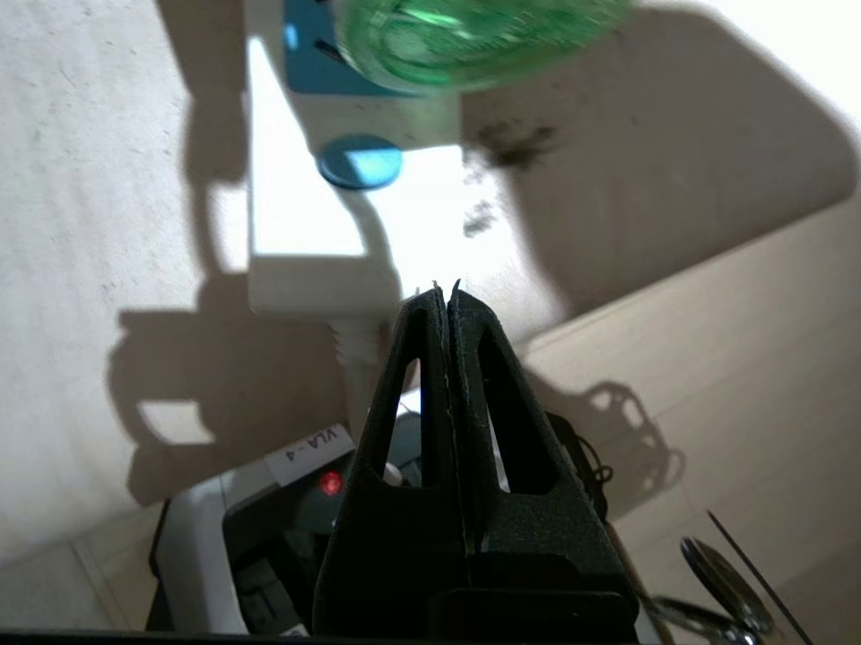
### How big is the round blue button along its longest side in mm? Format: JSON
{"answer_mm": 20}

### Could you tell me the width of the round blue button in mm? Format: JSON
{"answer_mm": 14}

